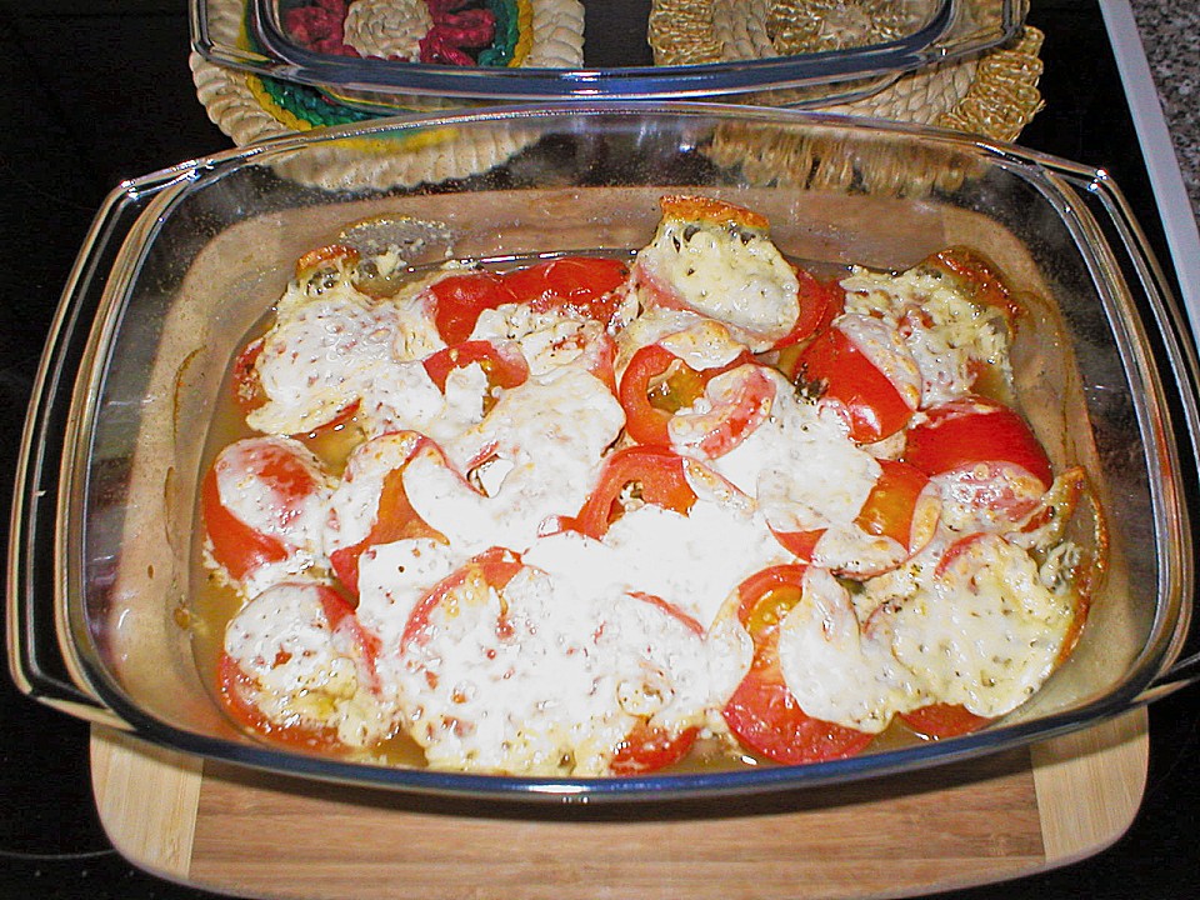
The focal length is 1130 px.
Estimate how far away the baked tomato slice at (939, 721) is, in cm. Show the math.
Edges: (900, 715), (989, 722)
True size ≈ 3.1 cm
Size in pixels = √((989 − 900)² + (722 − 715)²) = 89 px
Distance from the camera = focal length × true size ÷ size in pixels = 1130 × 3.1 ÷ 89 = 39.4 cm
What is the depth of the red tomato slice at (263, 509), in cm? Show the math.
Edges: (241, 440), (241, 582)
True size ≈ 5.6 cm
Size in pixels = 582 − 440 = 142 px
Distance from the camera = focal length × true size ÷ size in pixels = 1130 × 5.6 ÷ 142 = 44.6 cm
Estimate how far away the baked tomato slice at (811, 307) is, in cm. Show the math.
Edges: (804, 270), (778, 349)
True size ≈ 3.6 cm
Size in pixels = √((804 − 778)² + (349 − 270)²) = 83 px
Distance from the camera = focal length × true size ÷ size in pixels = 1130 × 3.6 ÷ 83 = 49.0 cm
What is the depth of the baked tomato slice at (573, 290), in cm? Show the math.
Edges: (505, 275), (621, 301)
True size ≈ 5.1 cm
Size in pixels = √((621 − 505)² + (301 − 275)²) = 119 px
Distance from the camera = focal length × true size ÷ size in pixels = 1130 × 5.1 ÷ 119 = 48.4 cm
